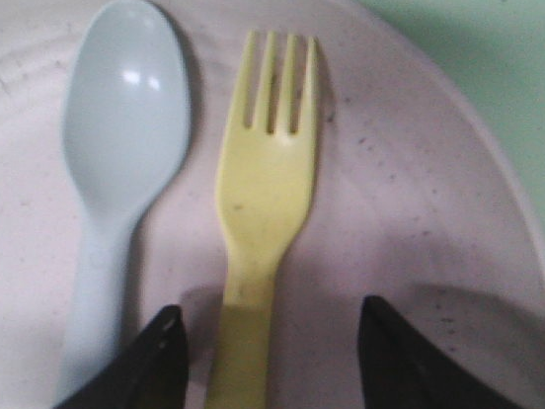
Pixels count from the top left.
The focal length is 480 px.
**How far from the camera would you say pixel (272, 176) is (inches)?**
4.9 in.

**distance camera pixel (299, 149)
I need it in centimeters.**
12.5 cm.

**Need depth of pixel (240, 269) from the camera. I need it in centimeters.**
12.3 cm.

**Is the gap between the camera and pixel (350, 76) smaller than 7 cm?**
No.

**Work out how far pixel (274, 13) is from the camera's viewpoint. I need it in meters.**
0.119 m.

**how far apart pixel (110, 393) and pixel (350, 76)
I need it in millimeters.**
89 mm.

